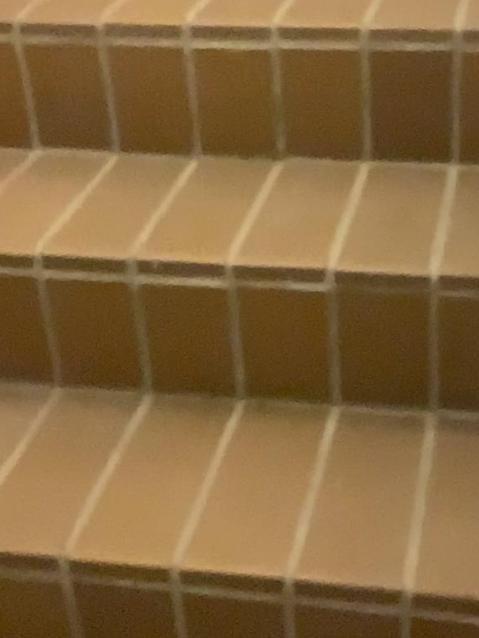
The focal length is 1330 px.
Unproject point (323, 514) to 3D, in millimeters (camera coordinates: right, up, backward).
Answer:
(81, -186, -1286)

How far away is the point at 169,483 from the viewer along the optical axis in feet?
4.44

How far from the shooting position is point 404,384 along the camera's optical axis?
1.42 metres

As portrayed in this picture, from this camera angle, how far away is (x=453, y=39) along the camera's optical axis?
1525 mm

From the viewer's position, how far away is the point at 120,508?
4.33 ft

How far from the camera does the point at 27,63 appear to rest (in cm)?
165

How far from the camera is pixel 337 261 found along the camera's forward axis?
4.53ft

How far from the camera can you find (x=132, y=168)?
5.27ft

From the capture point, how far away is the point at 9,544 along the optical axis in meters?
1.28

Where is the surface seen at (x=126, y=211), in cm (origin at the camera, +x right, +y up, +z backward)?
(-13, 12, -151)

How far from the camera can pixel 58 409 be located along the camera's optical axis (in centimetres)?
150
